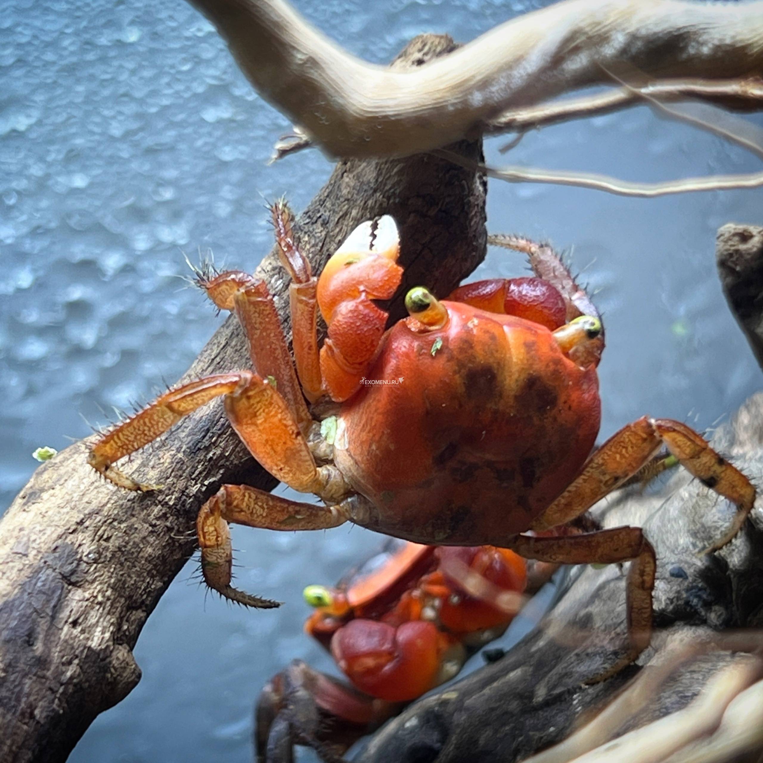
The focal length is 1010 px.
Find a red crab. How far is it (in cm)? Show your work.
Pixel: (428, 415)
Edges: (167, 392), (753, 488)
Size in pixels = sqrt((753 - 167)^2 + (488 - 392)^2) = 594 px
True size ≈ 6.3 cm
Distance from the camera = focal length * true size / size in pixels = 1010 * 6.3 / 594 = 10.7 cm
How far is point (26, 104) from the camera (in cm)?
14.4
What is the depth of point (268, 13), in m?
0.08
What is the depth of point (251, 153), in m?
0.13
